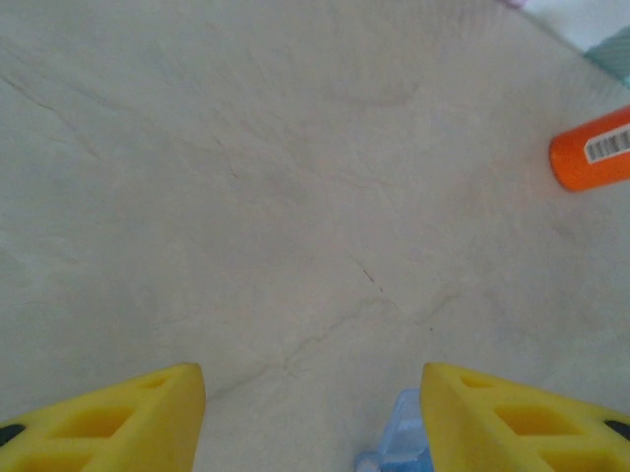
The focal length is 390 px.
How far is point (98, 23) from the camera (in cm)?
17.9
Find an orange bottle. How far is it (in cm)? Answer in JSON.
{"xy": [589, 156], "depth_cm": 28.5}
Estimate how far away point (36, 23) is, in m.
0.168
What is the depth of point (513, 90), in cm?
30.7
